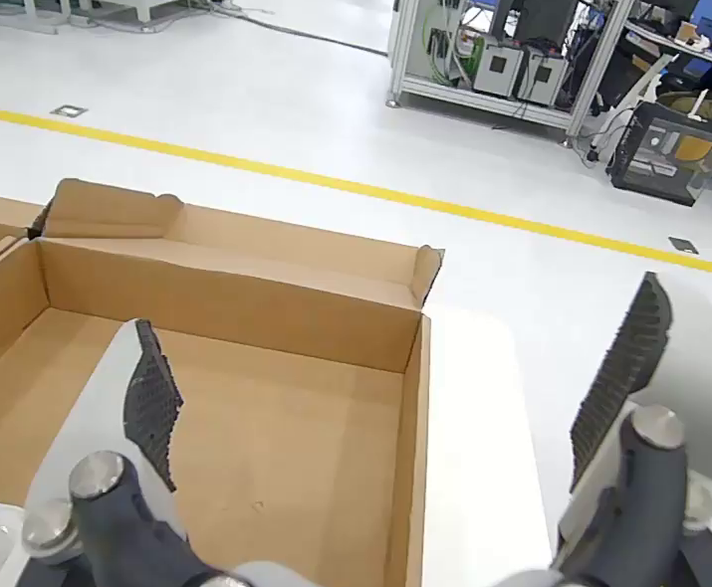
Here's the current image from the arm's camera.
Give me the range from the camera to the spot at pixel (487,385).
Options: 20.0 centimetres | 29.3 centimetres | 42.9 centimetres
42.9 centimetres

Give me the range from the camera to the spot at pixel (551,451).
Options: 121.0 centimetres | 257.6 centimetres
121.0 centimetres

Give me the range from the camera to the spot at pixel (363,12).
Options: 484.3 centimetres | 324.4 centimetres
484.3 centimetres

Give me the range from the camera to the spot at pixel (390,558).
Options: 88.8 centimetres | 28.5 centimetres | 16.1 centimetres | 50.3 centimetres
28.5 centimetres

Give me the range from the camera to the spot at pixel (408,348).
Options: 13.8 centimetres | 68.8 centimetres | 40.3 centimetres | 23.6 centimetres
40.3 centimetres

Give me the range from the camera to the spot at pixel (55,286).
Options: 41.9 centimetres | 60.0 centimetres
41.9 centimetres

